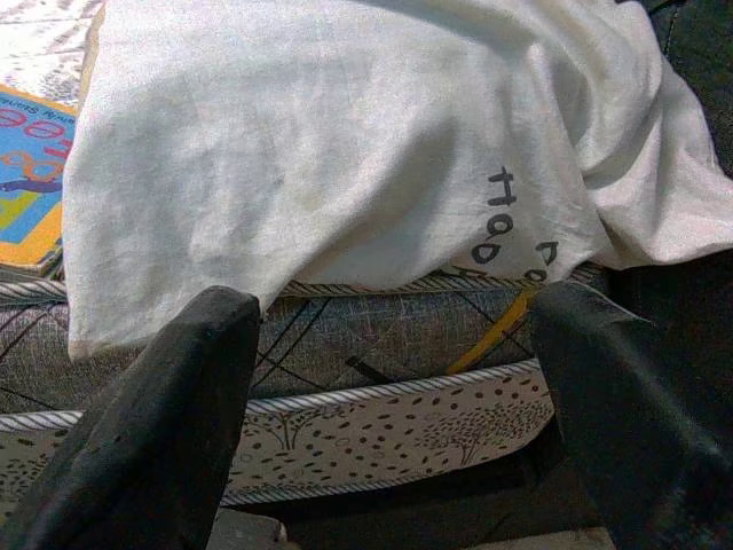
the point at (467, 482) range from camera (inches) = 16.6
distance from the point at (277, 228) to the point at (196, 352) (inches) = 5.7
the point at (714, 119) camera range (inches) = 9.9
depth reading for the point at (480, 67) (inches) = 8.6
the point at (616, 478) z-depth (inches) = 2.8
the point at (277, 228) distance from lens (inches) = 8.3
distance between the point at (607, 146) and the point at (480, 67) (inches) = 3.0
